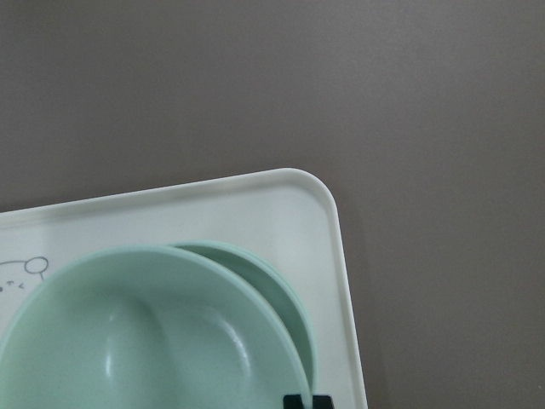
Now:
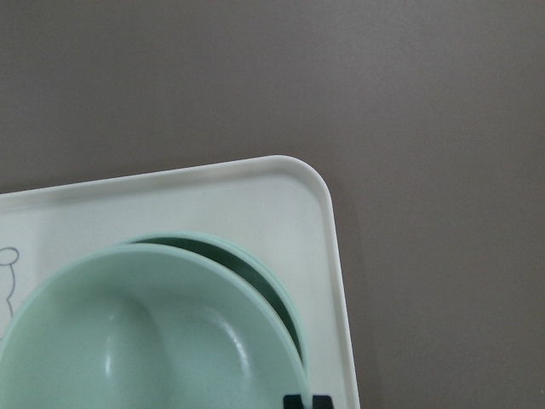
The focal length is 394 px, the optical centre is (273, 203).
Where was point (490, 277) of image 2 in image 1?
[488, 279]
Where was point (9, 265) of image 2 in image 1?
[40, 273]
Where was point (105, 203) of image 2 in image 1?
[126, 214]
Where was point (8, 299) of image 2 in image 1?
hidden
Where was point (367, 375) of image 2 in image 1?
[373, 372]
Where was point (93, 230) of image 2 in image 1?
[116, 240]
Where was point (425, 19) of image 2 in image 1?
[422, 38]
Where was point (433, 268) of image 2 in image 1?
[434, 272]
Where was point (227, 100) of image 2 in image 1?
[239, 117]
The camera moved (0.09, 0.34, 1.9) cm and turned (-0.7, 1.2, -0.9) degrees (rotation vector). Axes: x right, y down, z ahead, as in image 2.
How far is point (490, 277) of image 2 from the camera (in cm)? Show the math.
In image 1: (488, 279)
Lens distortion: small
With the camera's turn undone = (488, 279) rotated by (0.7, -1.2, 0.9) degrees = (476, 276)
Shift in x = 476 − 490 = -14 px
Pixels from centre = 476 − 273 = 203 px
Depth = (focal length × move right − pixels from centre × move ahead) ÷ shift = (394 × 0.09 − 203 × 1.9) ÷ (-14) = (35.46 − 385.7) ÷ (-14) = -350.24 ÷ (-14) = 25.0 cm
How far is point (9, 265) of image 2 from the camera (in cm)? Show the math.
In image 1: (40, 273)
Lens distortion: small
With the camera's turn undone = (40, 273) rotated by (0.7, -1.2, 0.9) degrees = (28, 265)
Shift in x = 28 − 9 = 19 px
Pixels from centre = 28 − 273 = -245 px
Depth = (focal length × move right − pixels from centre × move ahead) ÷ shift = (394 × 0.09 − (-245) × 1.9) ÷ 19 = (35.46 − (-465.5)) ÷ 19 = 500.96 ÷ 19 = 26.4 cm
